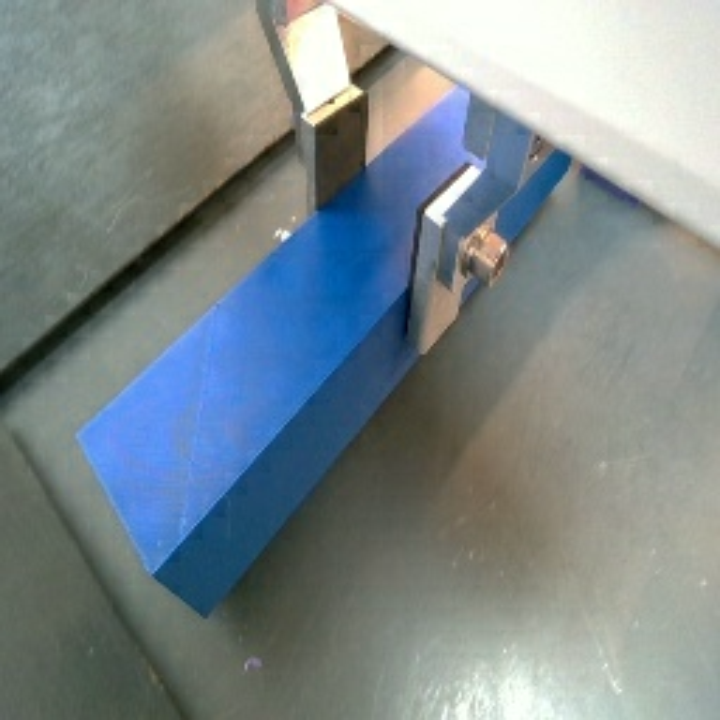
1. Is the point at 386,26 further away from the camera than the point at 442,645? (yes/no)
No
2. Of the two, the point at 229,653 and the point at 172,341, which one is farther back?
The point at 172,341
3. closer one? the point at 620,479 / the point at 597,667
The point at 597,667
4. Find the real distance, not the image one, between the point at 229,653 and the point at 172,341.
Around 3.7 inches
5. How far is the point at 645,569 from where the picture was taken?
Around 5.4 inches
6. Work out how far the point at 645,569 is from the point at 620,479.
Around 0.9 inches
